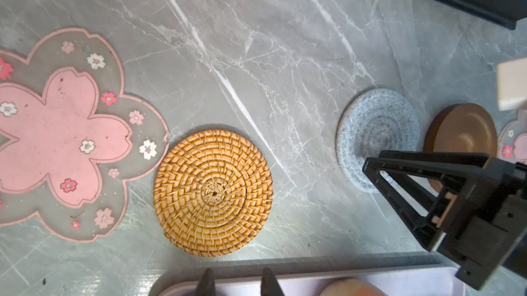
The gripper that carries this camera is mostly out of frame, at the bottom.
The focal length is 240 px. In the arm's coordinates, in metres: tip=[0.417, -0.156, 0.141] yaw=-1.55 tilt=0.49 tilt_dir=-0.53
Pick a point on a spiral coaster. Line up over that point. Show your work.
Spiral coaster: pixel (377, 134)
Going straight down, the gripper lands at: (199, 202)
Error right in the image ~ 0.191 m
Error up in the image ~ 0.056 m
Image right, in the arm's axes = (cos(yaw), sin(yaw)) = (cos(-1.55), sin(-1.55)) = (0.021, -1.000)
Image up, in the arm's axes = (-sin(yaw), cos(yaw)) = (1.000, 0.021)
Move = error right * image right + error up * image up = 0.191 * (0.021, -1.000) + 0.056 * (1.000, 0.021) = (0.060, -0.190) m
New position = tip + move = (0.417, -0.156) + (0.060, -0.190) = (0.477, -0.346) m
Distance to move = sqrt(0.060**2 + (-0.190)**2) = 0.199 m
Lined up before moving (within 0.02 m)? 0.199 >= 0.02, so no
